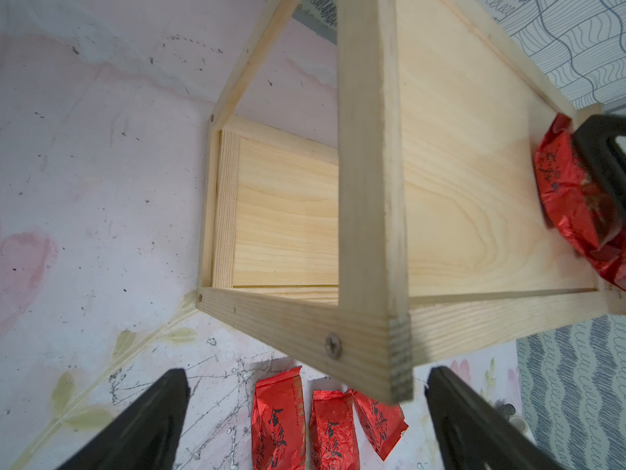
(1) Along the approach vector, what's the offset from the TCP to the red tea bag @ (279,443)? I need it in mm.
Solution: 79 millimetres.
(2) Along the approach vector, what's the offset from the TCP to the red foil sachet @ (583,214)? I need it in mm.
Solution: 96 millimetres.
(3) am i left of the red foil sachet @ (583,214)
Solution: Yep.
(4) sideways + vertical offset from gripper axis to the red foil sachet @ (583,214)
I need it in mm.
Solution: Right 178 millimetres and up 20 millimetres.
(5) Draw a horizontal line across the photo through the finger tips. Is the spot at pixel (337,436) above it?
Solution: Nope.
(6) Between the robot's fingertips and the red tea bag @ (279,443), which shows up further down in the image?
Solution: The red tea bag @ (279,443).
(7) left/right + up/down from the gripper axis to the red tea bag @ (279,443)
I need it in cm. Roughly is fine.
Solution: Left 3 centimetres and down 20 centimetres.
